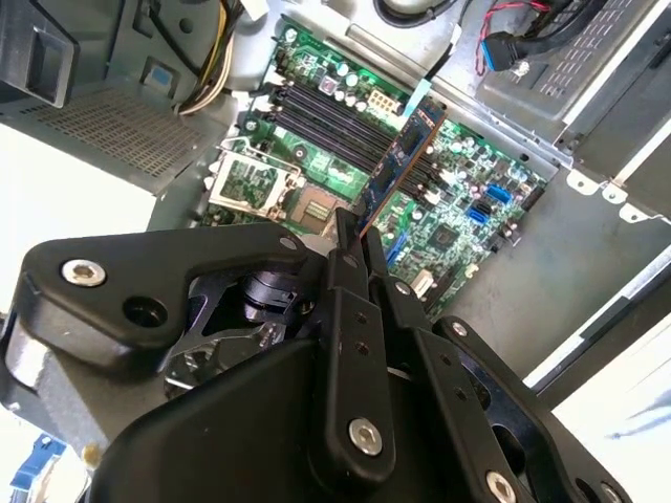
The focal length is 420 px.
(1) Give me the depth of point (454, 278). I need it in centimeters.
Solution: I'd estimate 39.3 centimeters.
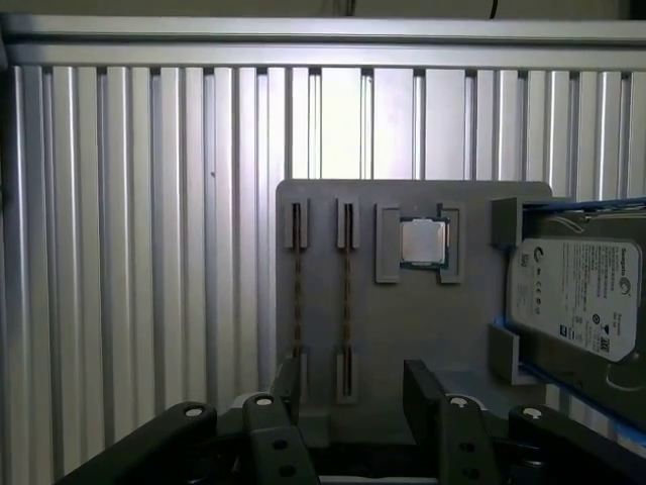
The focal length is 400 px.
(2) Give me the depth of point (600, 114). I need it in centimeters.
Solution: I'd estimate 30.1 centimeters.
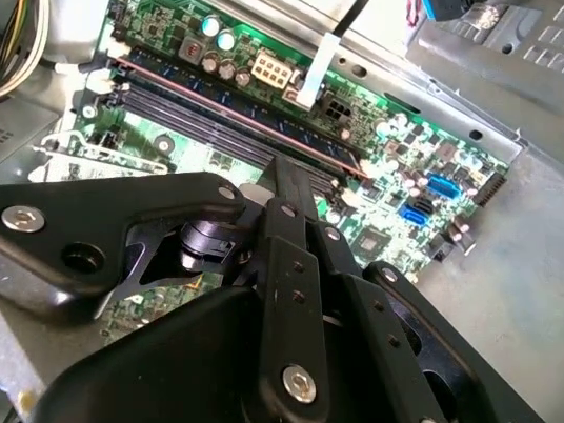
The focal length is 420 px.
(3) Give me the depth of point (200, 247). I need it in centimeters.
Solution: I'd estimate 10.8 centimeters.
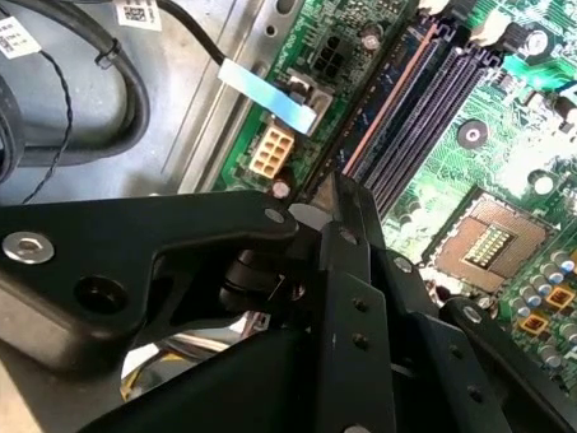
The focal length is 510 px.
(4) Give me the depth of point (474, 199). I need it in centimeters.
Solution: I'd estimate 20.5 centimeters.
